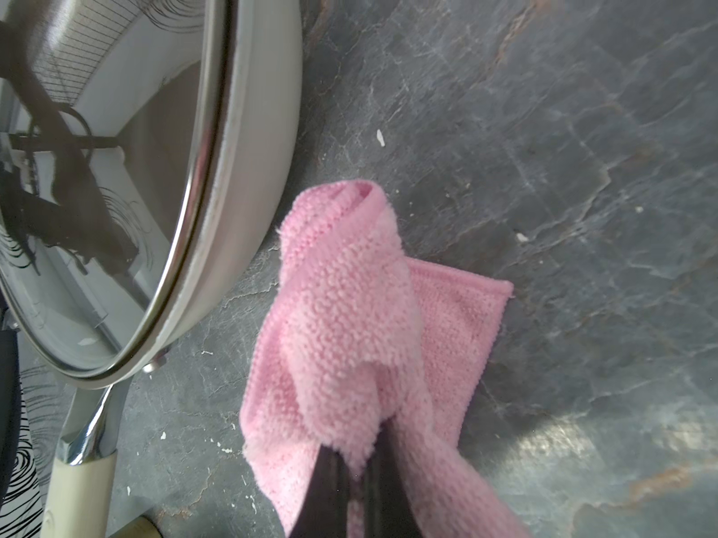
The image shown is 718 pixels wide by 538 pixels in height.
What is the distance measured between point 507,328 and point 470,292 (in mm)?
21

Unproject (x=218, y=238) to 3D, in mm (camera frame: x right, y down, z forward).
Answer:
(-48, -10, 102)

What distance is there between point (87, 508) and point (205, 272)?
156 millimetres

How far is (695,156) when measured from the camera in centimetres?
10.1

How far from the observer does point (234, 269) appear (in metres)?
0.135

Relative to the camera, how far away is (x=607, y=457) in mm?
118

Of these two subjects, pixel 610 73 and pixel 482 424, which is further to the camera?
pixel 482 424

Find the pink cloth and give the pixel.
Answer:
[352, 303]

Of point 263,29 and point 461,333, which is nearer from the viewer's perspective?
point 263,29

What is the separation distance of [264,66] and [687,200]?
0.147m

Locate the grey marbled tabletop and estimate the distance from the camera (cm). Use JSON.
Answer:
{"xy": [632, 187], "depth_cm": 11.0}

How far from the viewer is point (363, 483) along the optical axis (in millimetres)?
70

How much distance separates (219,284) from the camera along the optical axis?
0.427ft

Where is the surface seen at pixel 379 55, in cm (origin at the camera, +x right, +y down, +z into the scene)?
(1.0, -10.2, 15.5)

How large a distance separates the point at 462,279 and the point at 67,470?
223 millimetres

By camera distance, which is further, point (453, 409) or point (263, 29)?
point (453, 409)

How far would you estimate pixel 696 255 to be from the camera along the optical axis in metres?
0.103

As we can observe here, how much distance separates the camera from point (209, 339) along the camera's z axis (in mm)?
243

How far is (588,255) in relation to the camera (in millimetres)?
117
